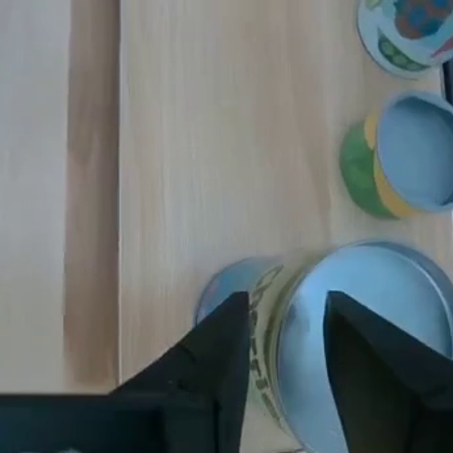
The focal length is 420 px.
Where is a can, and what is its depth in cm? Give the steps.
Position in the image: (406, 149)
Edge pixels: (397, 96), (415, 214)
Apparent size = √((415 − 397)² + (214 − 96)²) = 119 px
Physical size ≈ 5.9 cm
Distance = focal length × physical size / apparent size = 420 × 5.9 / 119 = 20.8 cm
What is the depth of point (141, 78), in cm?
19.5
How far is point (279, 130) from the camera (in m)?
0.22
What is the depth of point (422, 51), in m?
0.24
